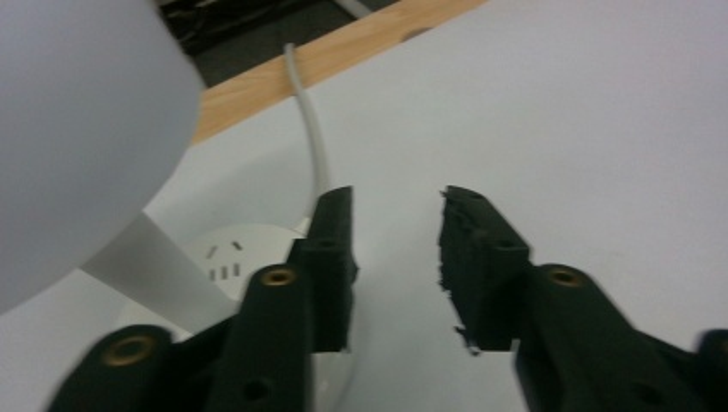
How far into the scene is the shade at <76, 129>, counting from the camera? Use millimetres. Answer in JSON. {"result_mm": 58}
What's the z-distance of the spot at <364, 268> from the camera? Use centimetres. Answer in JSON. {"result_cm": 21.2}
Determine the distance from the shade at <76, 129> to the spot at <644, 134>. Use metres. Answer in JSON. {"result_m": 0.299}
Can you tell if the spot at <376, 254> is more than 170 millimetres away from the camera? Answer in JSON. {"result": true}
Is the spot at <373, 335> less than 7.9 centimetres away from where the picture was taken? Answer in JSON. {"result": false}
